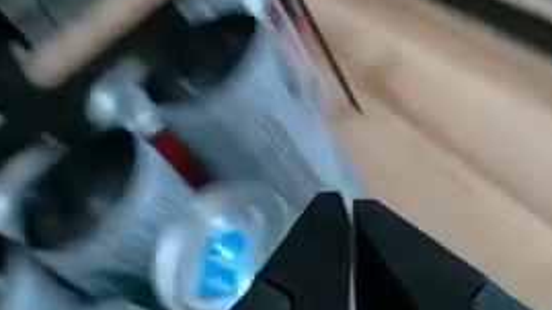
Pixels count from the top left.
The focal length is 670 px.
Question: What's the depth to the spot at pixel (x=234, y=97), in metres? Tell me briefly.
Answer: Relative to the camera, the spot at pixel (x=234, y=97) sits at a depth of 0.247 m.

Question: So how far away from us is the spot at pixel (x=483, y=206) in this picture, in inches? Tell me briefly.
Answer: The spot at pixel (x=483, y=206) has a depth from the camera of 15.6 in.

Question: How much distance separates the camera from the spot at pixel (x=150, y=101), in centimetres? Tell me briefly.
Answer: The depth of the spot at pixel (x=150, y=101) is 26.4 cm.

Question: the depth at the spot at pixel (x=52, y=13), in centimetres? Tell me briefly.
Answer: The depth of the spot at pixel (x=52, y=13) is 274.0 cm.

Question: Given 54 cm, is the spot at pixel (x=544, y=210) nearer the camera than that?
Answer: yes

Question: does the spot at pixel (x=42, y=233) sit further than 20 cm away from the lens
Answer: yes

